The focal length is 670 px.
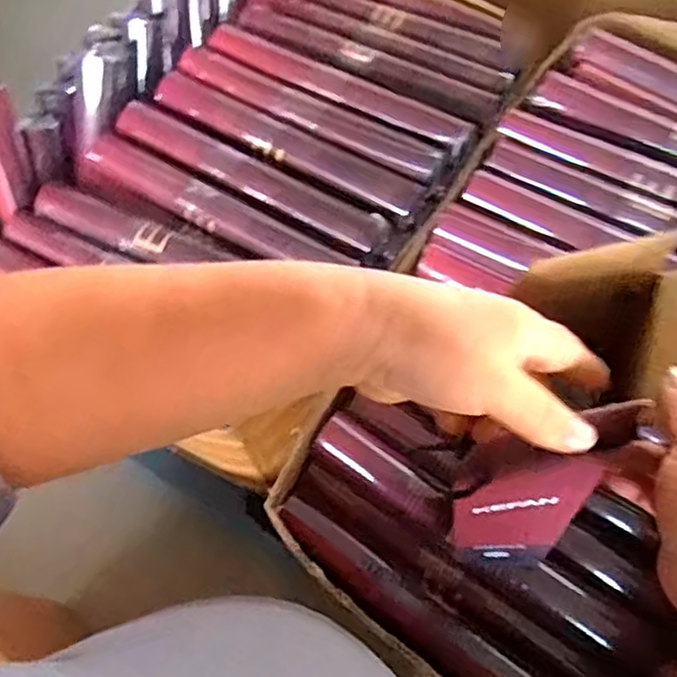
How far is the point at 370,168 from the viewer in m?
1.012

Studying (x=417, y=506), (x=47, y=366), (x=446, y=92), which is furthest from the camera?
(x=446, y=92)

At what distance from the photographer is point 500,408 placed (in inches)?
11.33

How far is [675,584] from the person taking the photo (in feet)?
0.972

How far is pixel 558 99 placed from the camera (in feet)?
3.485

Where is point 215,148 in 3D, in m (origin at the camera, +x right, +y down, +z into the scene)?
(-0.192, -0.297, 1.046)

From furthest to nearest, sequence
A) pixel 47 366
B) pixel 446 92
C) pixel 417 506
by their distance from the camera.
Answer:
pixel 446 92
pixel 417 506
pixel 47 366

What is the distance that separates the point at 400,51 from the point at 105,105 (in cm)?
51.1

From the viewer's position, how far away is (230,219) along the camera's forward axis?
1.017m

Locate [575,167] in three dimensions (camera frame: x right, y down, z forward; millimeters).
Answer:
(353, -255, 995)

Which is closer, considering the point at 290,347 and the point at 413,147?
the point at 290,347

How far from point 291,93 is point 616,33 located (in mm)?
567

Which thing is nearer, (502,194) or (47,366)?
(47,366)

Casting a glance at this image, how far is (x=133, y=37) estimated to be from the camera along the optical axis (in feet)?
3.854

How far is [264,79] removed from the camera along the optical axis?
3.557ft

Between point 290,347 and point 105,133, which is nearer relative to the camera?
point 290,347

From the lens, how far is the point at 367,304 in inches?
11.19

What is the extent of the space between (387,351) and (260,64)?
937 millimetres

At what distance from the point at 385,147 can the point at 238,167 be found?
23.0cm

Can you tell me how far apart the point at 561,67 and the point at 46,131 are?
2.880 ft

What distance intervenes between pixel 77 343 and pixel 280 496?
24.39 inches

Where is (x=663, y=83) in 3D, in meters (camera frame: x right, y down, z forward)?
(0.542, -0.425, 1.113)

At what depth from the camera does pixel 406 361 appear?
0.291 meters
